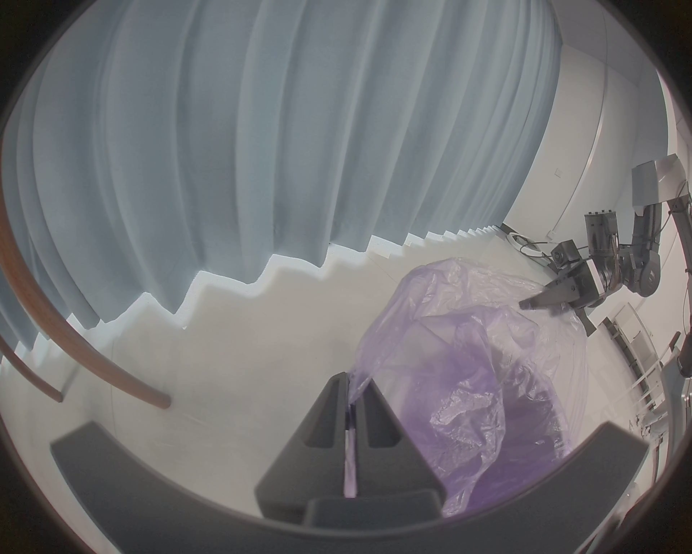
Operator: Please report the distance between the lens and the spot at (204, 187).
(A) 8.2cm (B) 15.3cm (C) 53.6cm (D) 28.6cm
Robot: D
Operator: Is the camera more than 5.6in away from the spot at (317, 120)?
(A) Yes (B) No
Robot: A
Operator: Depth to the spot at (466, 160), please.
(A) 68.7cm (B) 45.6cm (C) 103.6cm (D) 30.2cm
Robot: A
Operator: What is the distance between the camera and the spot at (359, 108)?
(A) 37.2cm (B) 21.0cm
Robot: A
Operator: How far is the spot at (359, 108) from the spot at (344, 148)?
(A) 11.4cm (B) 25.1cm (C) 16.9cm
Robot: C
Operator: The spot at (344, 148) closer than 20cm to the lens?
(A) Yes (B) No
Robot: B
